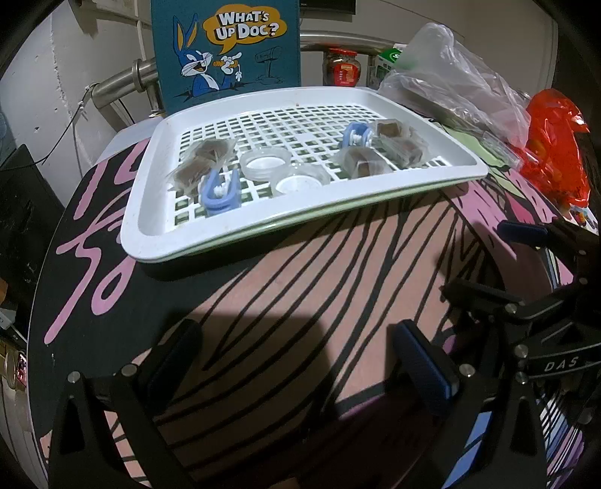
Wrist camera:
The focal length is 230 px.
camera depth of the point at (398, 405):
0.087 m.
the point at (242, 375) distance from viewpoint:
0.099 m.
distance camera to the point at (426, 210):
0.168 m.
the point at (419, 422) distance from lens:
0.080 m.
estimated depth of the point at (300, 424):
0.085 m.
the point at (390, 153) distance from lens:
0.182 m.
